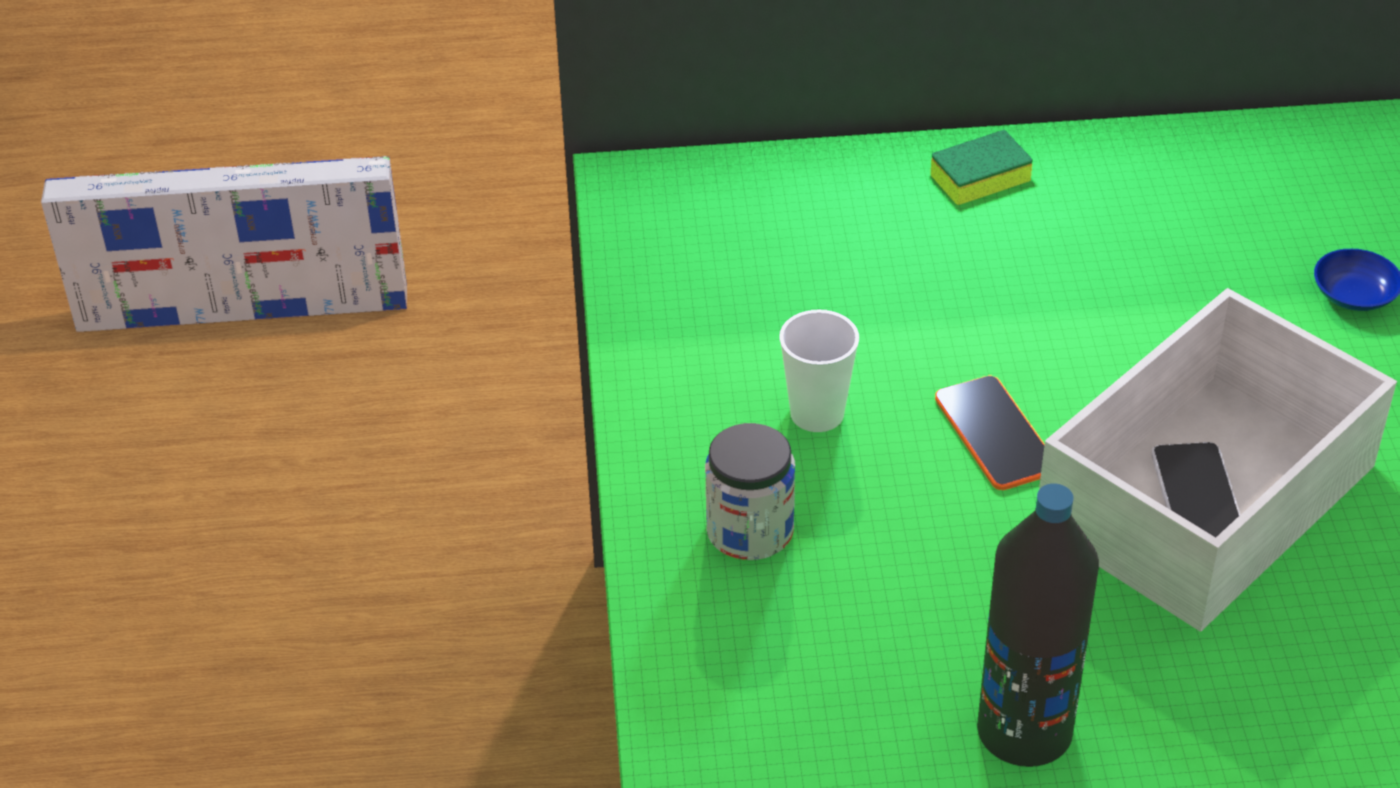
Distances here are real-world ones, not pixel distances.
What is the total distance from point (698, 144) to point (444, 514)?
837 mm

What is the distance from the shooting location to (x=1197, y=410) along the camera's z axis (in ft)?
8.05

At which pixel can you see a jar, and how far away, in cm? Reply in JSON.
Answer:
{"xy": [750, 491], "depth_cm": 224.9}

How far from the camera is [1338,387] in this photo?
236.2cm

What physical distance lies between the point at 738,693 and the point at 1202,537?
0.45 m

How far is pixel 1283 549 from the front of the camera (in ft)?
7.58

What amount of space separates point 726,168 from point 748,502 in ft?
2.04

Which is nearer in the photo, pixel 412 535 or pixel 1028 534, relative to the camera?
pixel 1028 534

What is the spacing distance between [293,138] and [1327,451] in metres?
2.24

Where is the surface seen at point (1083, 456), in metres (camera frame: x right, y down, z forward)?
(0.379, 0.062, 2.329)

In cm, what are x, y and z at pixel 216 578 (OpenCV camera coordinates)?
(-67.9, 25.9, 331.0)

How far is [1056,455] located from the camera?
7.418 feet

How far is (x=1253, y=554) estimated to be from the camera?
2248 millimetres

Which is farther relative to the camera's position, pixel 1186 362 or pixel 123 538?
pixel 123 538

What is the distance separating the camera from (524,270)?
376.7cm

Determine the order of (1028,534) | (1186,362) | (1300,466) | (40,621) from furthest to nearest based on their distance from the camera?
(40,621), (1186,362), (1300,466), (1028,534)

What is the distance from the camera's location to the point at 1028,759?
2.13 m

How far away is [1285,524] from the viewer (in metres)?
2.27

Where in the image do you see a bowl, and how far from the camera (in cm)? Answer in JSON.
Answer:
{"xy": [1357, 279], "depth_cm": 259.3}
